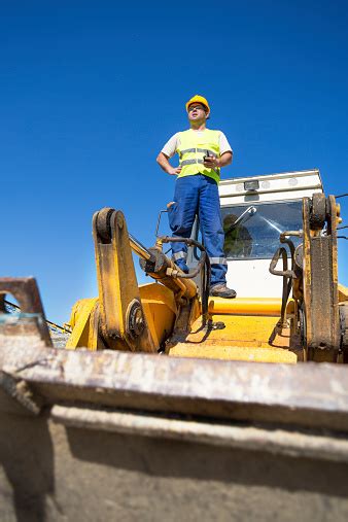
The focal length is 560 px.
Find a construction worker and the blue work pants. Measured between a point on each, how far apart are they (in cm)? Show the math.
Construction worker: at (198, 189), depth ≈ 490.9 cm
Blue work pants: at (209, 221), depth ≈ 483.0 cm
Gap in the image plane ≈ 29.9 cm
Depth gap = 490.9 - 483.0 = 7.9 cm
Distance = sqrt(gap in the image plane^2 + depth gap^2) = sqrt(29.9^2 + 7.9^2) = 30.9 cm
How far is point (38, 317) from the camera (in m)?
2.478
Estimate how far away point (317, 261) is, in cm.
323.4
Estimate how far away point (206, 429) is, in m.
2.359
